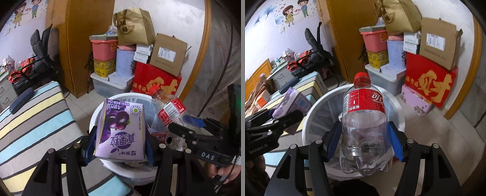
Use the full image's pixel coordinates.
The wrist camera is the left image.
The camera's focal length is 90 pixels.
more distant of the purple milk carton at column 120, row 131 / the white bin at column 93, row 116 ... the white bin
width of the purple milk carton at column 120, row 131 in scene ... 4.9 cm
